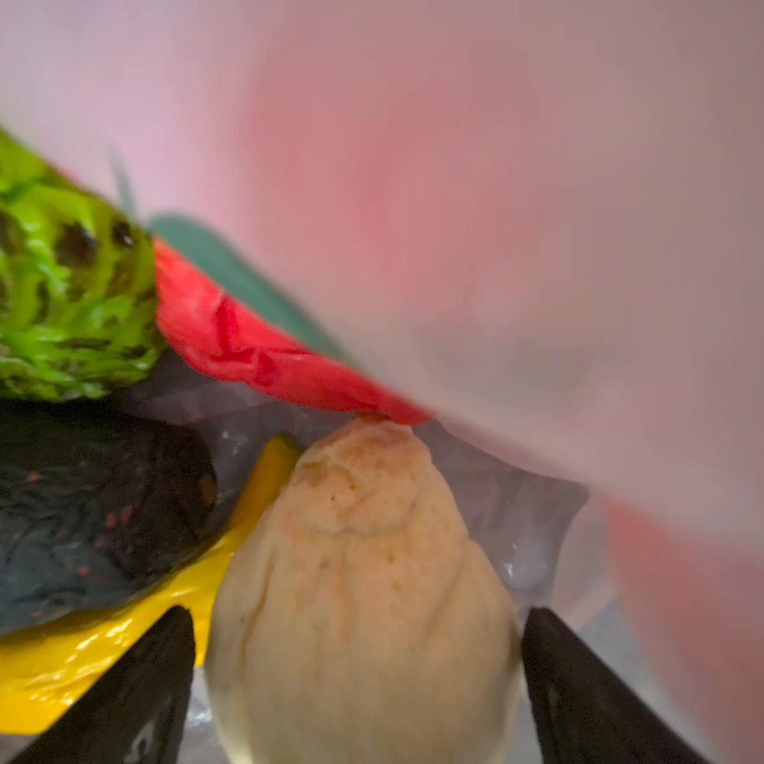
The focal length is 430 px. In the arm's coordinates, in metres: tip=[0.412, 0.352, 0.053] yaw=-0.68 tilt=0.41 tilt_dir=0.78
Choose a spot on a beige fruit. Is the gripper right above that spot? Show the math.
Beige fruit: at (358, 529)
Going straight down, the gripper lands at: (369, 626)
Gap right in the picture ≈ -0.003 m
Gap up in the picture ≈ 0.025 m
Picture right, in the arm's axes = (cos(yaw), sin(yaw)) = (cos(-0.68), sin(-0.68)) = (0.778, -0.629)
Picture up, in the arm's axes = (-sin(yaw), cos(yaw)) = (0.629, 0.778)
Move = gap right * picture right + gap up * picture up = -0.003 * (0.778, -0.629) + 0.025 * (0.629, 0.778) = (0.013, 0.021) m
New position = tip + move = (0.412, 0.352) + (0.013, 0.021) = (0.425, 0.373) m
Length of the move = sqrt(0.013^2 + 0.021^2) = 0.025 m
Lined up (within 0.02 m)? 0.025 >= 0.02, so no
